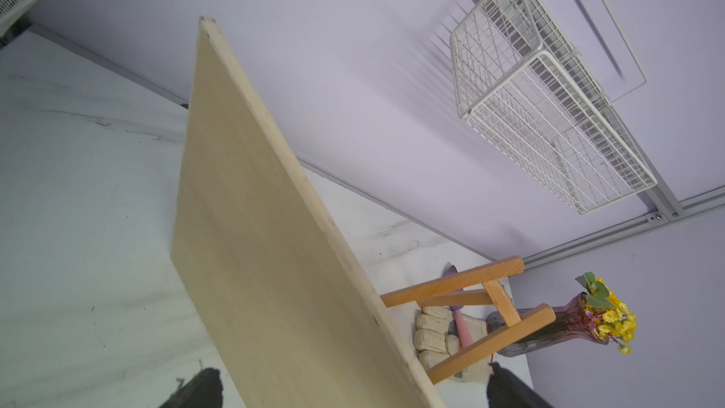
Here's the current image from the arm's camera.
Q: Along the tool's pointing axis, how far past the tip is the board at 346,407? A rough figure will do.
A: Along the gripper's pointing direction, the board at 346,407 lies ahead of the fingertips by 0.04 m.
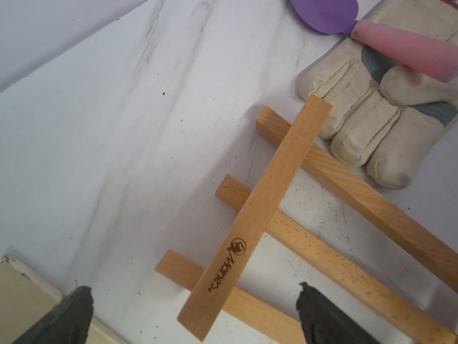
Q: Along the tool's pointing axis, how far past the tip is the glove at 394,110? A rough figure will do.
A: Along the gripper's pointing direction, the glove at 394,110 lies ahead of the fingertips by 0.16 m.
